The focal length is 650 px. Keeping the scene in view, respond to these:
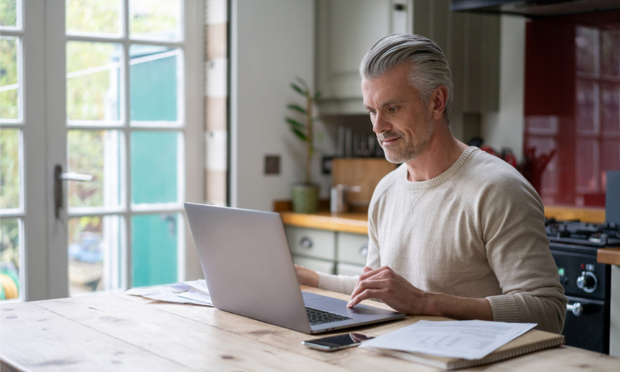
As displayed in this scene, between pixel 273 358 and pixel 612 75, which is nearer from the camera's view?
pixel 273 358

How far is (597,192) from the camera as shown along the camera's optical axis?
2.88m

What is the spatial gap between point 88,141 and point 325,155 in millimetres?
1248

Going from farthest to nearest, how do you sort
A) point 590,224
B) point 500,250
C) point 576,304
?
point 590,224 → point 576,304 → point 500,250

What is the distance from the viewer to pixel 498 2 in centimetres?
263

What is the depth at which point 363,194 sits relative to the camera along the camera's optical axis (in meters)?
3.31

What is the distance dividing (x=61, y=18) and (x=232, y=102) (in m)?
0.86

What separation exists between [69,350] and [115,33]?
220 cm

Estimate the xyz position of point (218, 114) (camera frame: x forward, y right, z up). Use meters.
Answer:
(3.23, -0.46, 0.36)

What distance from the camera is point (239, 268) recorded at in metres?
1.31

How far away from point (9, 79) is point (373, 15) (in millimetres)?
1685

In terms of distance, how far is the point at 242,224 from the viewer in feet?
4.07

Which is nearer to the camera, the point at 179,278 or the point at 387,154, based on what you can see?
the point at 387,154

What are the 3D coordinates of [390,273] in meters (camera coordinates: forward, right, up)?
(1.34, 0.17, -0.18)

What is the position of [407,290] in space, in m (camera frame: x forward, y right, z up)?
(1.34, 0.20, -0.22)

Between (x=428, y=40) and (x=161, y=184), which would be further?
(x=161, y=184)

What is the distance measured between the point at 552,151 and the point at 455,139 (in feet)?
4.93

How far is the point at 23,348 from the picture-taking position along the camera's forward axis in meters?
1.13

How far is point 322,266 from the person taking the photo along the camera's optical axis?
122 inches

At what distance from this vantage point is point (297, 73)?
341cm

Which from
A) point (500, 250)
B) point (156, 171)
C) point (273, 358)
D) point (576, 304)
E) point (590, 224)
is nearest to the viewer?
point (273, 358)

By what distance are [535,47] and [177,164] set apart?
1836 millimetres

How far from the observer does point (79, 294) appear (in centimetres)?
294
